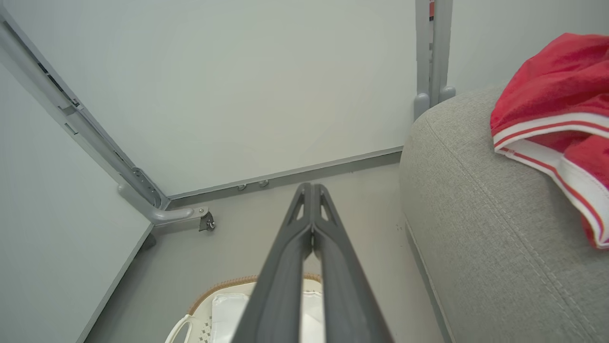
depth from camera for the point at [240, 301]
(Unit: mm) Write numbers in words.
Four hundred sixty-eight millimetres.
dist the point at [96, 307] to the point at [210, 66]? (Unit: mm) Write numbers in words.
Seven hundred five millimetres.
whats closer to the camera the point at [400, 136] or the point at [210, 66]
The point at [210, 66].
Is the separation between the point at [562, 206] and the camera under 390 millimetres?
Yes.
Is the point at [437, 22] more than 1000 millimetres from where the picture was taken?
No.
Tell me if the point at [96, 307] is beyond 940 millimetres from the camera.
No.
The point at [141, 187] is how far from the camera? (Unit: mm) Write numbers in words.
Eight hundred thirty-nine millimetres.
